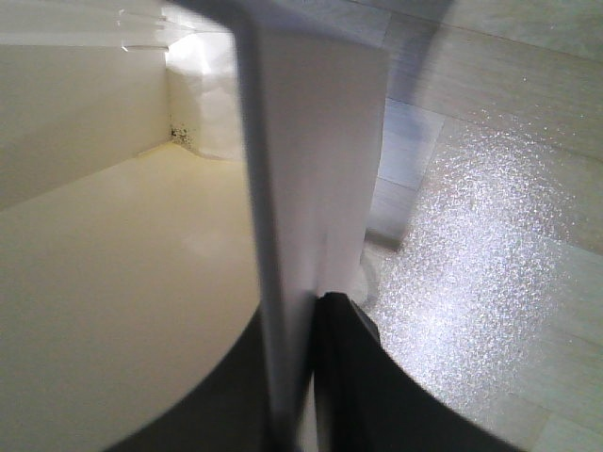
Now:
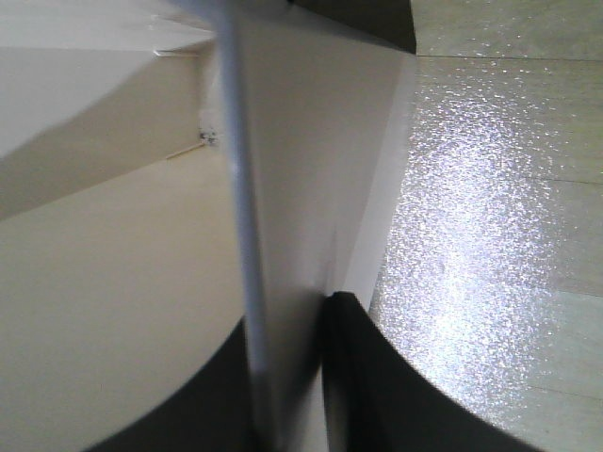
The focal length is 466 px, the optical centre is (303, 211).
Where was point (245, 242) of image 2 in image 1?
moved
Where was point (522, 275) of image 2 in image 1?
[533, 227]
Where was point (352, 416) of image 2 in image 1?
on the gripper
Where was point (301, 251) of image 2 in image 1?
moved
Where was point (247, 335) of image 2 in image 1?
on the gripper
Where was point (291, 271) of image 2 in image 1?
moved
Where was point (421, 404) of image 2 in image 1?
on the gripper
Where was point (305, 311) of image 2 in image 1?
on the gripper
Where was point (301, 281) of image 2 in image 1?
moved
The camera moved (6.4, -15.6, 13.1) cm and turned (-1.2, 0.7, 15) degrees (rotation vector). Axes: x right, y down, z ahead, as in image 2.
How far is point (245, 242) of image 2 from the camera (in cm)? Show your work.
In image 1: it moved, so can't triangulate
Depth ≈ 6.6 cm
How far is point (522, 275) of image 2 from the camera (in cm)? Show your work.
In image 1: (533, 227)
Lens distortion: small
Without the rotation = (533, 227) rotated by (1.2, -0.7, -15) degrees = (521, 158)
Parallax in y = 158 - 275 = -117 px
Pixels from centre = 158 - 211 = -53 px
Depth = (focal length * move down - pixels from centre * move ahead) / parallax = (466 * (-15.6) - (-53) * 13.1) / (-117) = (-7269.6 - (-694.3)) / (-117) = -6575.3 / (-117) = 56.2 cm
